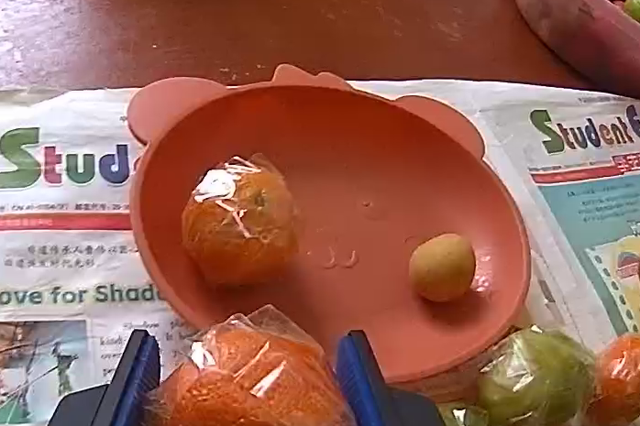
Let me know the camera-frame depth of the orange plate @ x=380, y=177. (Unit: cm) 24.7 cm
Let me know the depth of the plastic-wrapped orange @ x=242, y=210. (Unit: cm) 17.9 cm
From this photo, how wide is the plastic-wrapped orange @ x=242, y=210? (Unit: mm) 37 mm
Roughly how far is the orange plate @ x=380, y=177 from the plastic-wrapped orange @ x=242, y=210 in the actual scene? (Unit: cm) 9.2 cm
